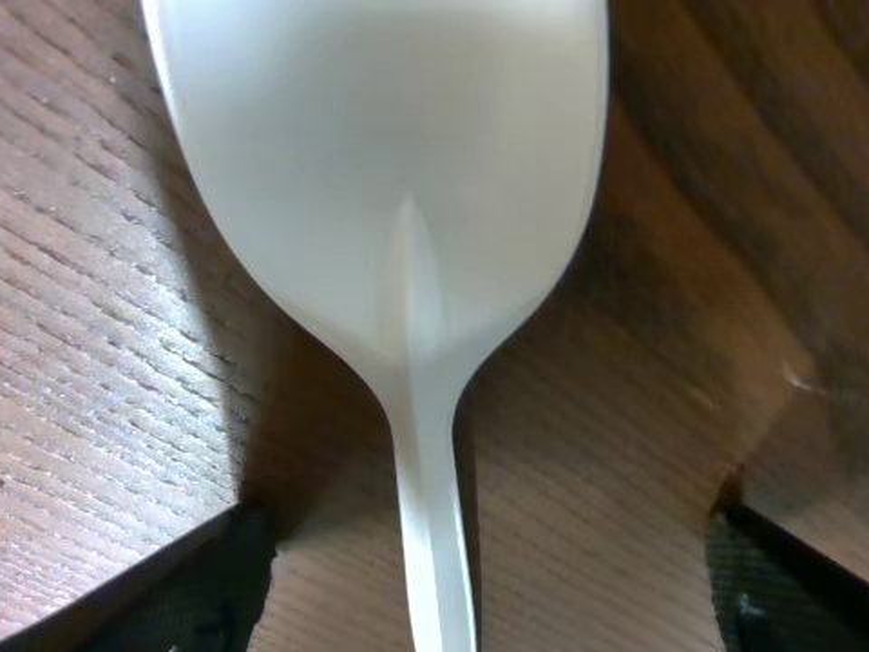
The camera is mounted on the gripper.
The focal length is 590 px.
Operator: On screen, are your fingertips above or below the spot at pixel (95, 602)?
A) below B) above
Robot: B) above
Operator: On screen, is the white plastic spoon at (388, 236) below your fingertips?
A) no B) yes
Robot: A) no
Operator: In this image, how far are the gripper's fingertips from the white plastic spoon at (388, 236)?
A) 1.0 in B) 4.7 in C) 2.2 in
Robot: C) 2.2 in
